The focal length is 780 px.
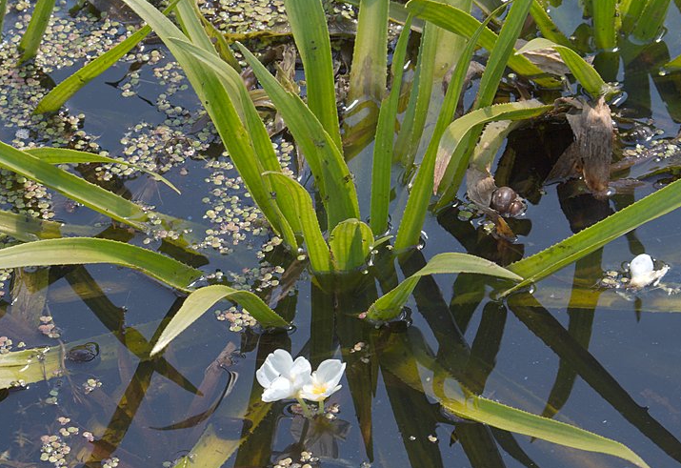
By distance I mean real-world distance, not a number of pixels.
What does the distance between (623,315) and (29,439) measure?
1.72 m

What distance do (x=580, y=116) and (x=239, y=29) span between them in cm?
150

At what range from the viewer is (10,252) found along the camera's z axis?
1.93m

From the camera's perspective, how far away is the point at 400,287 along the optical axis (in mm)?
2070

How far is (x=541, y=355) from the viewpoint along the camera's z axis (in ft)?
7.34

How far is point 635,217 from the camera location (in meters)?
2.03

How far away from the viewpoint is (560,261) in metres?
2.11

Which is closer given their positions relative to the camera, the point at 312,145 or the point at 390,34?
the point at 312,145

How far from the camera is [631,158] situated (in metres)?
2.78

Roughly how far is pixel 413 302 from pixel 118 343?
895 millimetres

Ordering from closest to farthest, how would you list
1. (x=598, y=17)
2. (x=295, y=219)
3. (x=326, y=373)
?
(x=326, y=373), (x=295, y=219), (x=598, y=17)

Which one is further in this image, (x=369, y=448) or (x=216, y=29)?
(x=216, y=29)

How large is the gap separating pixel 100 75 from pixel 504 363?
206cm

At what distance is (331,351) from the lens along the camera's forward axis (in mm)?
2255

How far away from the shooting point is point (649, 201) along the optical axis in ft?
6.62

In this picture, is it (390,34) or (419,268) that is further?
(390,34)

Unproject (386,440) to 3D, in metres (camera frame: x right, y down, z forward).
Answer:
(0.12, 0.55, 2.05)

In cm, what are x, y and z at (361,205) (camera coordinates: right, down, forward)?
(7, -10, 261)

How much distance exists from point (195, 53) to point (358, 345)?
951 mm

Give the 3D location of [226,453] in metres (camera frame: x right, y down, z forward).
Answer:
(-0.30, 0.57, 2.01)

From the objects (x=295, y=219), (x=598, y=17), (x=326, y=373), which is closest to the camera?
(x=326, y=373)

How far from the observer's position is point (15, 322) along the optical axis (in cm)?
233

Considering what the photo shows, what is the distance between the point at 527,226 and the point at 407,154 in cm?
47
